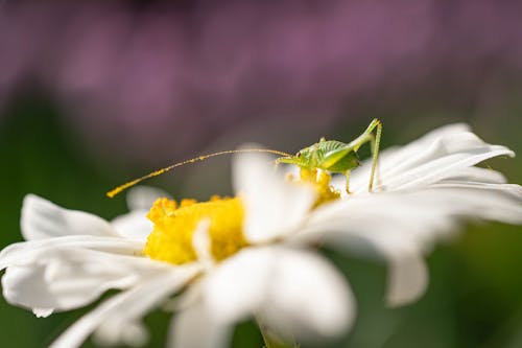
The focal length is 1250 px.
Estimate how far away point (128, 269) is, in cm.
9.7
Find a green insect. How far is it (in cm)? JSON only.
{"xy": [303, 158], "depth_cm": 11.6}
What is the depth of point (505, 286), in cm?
15.4
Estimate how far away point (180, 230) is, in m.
0.103
